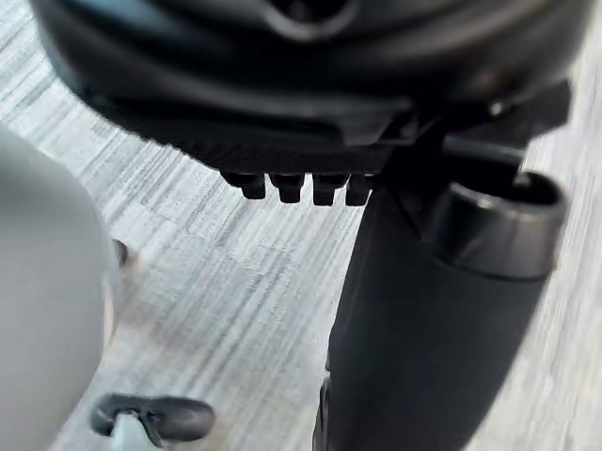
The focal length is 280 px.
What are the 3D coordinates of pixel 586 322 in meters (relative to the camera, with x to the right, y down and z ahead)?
(0.889, 0.265, 0.899)

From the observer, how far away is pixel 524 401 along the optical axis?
0.756 meters

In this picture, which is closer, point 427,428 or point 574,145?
point 427,428

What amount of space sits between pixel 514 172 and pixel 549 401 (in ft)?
3.594

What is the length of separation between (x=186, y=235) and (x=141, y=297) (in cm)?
13.4

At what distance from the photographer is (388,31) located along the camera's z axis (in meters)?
0.037

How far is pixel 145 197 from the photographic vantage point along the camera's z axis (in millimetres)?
531

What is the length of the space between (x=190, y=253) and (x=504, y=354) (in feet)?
1.830

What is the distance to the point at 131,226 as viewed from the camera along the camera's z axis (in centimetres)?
51.6

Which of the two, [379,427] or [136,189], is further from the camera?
[136,189]

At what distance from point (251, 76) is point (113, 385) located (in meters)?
0.601

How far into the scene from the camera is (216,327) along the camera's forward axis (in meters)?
0.529

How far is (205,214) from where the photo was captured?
1.825 feet

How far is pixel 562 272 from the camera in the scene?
2.906 feet

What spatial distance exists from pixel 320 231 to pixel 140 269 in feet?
1.166

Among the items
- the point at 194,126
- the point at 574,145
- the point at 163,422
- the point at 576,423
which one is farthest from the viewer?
the point at 574,145

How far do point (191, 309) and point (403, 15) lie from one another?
0.563 meters

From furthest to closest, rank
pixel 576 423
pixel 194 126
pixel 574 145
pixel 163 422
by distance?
pixel 574 145, pixel 576 423, pixel 163 422, pixel 194 126

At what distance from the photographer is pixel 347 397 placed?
0.062 metres

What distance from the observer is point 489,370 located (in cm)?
4.9

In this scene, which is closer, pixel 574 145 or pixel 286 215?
pixel 286 215

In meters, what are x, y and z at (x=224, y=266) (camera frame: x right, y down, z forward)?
(-0.175, 0.050, 0.550)

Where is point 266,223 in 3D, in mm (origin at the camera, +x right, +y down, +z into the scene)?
(-98, -38, 588)
